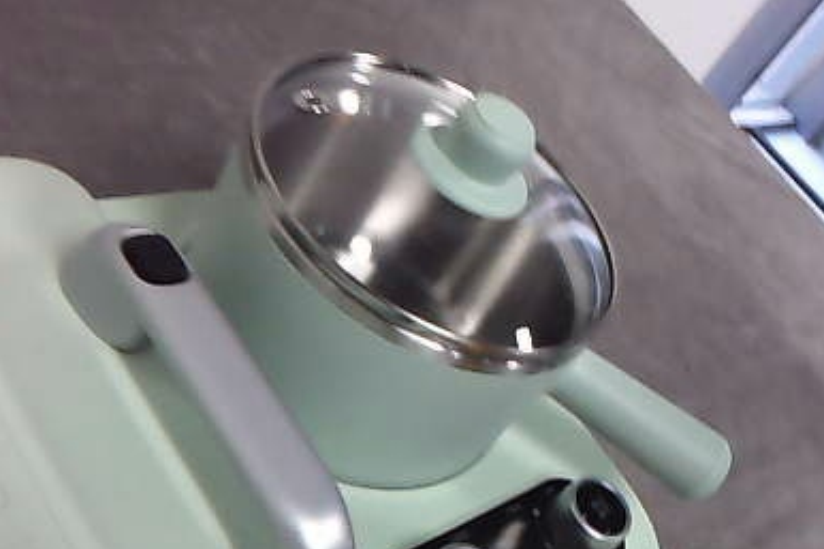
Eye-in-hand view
longest side of the lid	15 centimetres
measured distance the pot near (449, 300) to the lid near (410, 193)	5 centimetres
estimated depth of the pot	33 centimetres
the lid z-depth	35 centimetres
